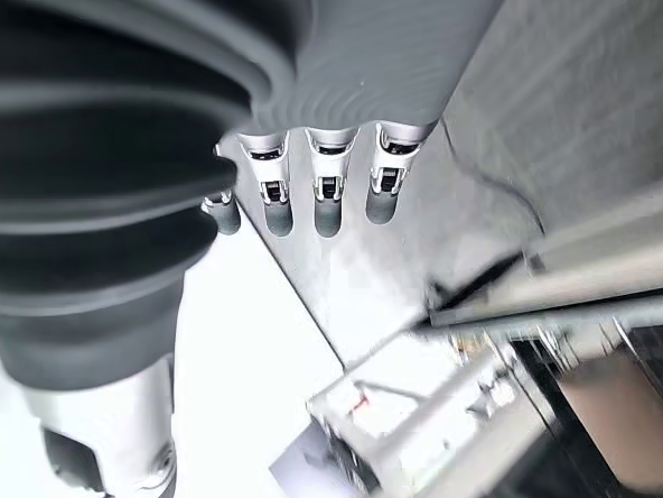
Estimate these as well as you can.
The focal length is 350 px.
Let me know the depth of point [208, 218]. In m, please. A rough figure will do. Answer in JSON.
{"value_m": 0.07}
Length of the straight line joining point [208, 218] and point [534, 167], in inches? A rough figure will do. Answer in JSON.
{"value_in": 40}
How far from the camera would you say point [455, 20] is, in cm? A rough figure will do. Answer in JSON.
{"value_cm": 6}
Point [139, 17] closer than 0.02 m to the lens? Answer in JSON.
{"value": false}
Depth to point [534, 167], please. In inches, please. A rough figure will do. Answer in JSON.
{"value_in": 36}
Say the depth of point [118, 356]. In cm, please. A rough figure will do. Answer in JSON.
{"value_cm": 6}
